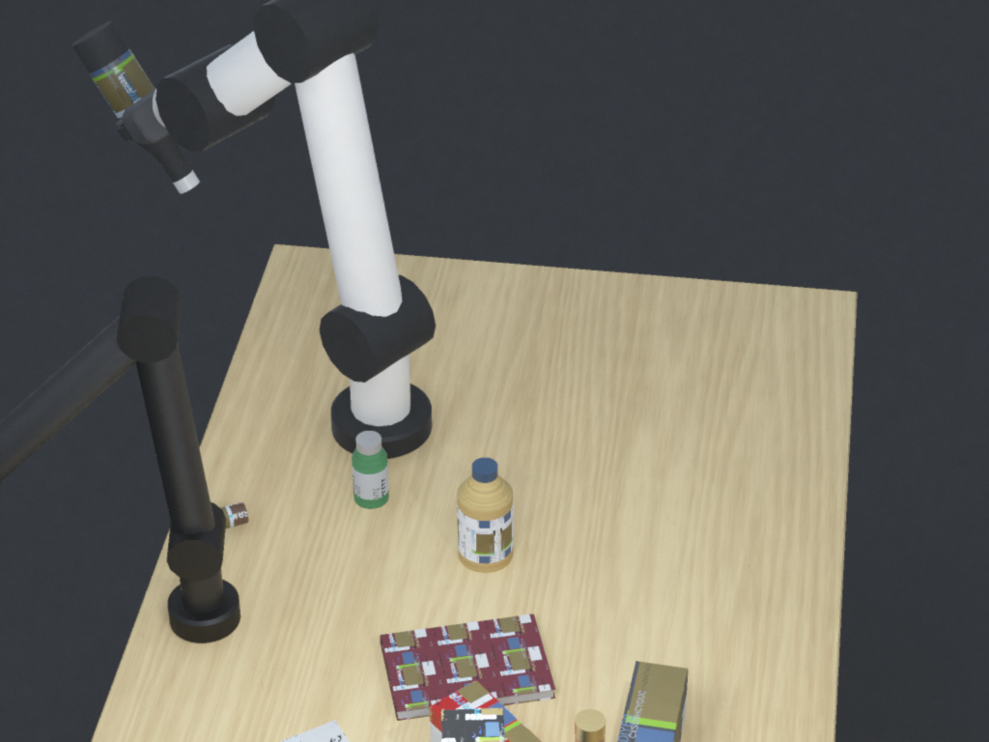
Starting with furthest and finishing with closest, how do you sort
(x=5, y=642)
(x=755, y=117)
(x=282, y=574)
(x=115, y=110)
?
(x=755, y=117), (x=5, y=642), (x=115, y=110), (x=282, y=574)

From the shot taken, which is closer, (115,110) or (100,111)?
(115,110)

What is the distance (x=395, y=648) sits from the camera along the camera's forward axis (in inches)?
108.09

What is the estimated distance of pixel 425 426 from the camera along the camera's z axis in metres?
3.03

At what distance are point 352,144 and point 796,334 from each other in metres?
0.72

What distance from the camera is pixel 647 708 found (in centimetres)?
258.6

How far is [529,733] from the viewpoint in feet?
8.41

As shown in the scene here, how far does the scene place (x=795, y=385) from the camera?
3.13m

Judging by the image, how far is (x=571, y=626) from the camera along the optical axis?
279.3cm

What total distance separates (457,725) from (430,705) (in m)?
0.42

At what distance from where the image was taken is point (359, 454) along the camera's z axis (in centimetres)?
291.1

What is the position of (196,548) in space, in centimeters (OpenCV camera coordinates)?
(-32.6, 19.4, 268.8)

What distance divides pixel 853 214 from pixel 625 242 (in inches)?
16.88

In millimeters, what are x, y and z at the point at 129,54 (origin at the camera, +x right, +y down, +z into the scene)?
(-458, -397, 3084)

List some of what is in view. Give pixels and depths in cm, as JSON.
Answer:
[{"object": "bottle", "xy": [485, 519], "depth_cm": 281.0}]

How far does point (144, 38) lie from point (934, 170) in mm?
1612

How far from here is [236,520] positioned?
2.91 m

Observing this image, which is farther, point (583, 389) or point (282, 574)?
point (583, 389)
